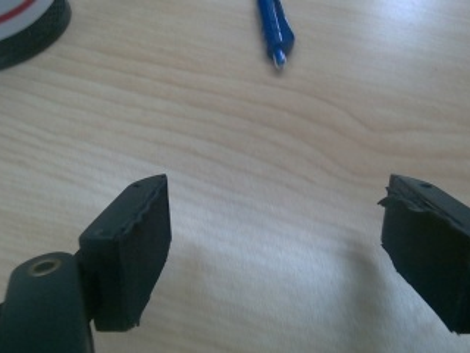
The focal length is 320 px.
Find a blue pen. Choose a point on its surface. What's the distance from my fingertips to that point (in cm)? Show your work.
Where the fingertips would meet: pixel (274, 194), depth: about 11.2 cm
Blue pen: pixel (278, 34), depth: about 16.5 cm
Ahead = object depth - fingertip depth = 16.5 - 11.2 = 5.3 cm
Right of the fingertips: about 0.6 cm
Down from the fingertips: about -8.0 cm
Distance = sqrt(ahead^2 + right^2 + down^2) = sqrt(5.3^2 + 0.6^2 + (-8.0)^2) = 9.6 cm
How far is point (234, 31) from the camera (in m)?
0.181
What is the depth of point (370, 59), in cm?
16.6
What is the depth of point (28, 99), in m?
0.160
